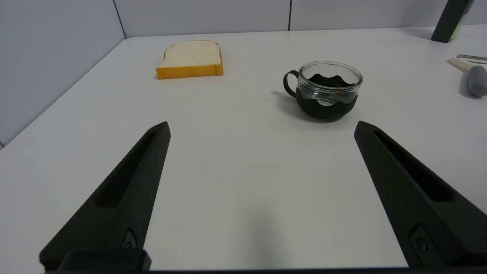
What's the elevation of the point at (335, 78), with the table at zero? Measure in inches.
1.3 inches
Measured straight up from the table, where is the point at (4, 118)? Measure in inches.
0.9 inches
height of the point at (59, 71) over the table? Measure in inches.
1.2 inches
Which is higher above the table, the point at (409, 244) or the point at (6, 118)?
The point at (409, 244)
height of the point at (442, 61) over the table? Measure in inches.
0.0 inches
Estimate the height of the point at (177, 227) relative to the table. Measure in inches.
0.0 inches
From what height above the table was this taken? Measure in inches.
7.4 inches
